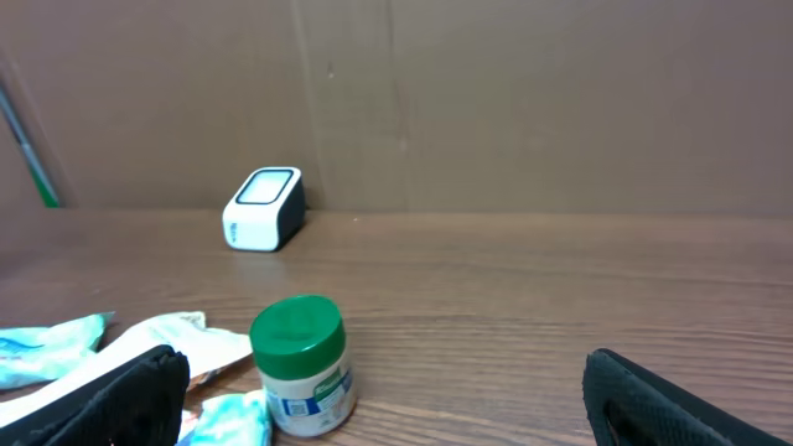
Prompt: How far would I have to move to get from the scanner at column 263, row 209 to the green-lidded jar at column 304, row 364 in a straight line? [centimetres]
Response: 33.7 centimetres

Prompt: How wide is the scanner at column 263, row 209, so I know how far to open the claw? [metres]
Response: 0.118 metres

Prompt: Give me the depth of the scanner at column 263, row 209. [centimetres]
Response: 55.8 centimetres

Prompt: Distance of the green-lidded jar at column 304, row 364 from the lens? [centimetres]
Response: 26.3 centimetres

